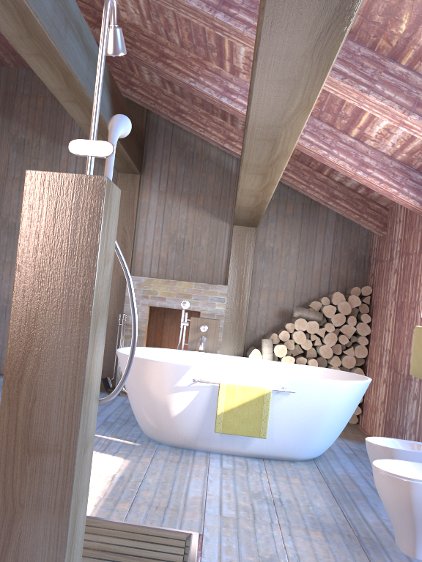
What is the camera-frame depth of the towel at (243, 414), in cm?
457.6
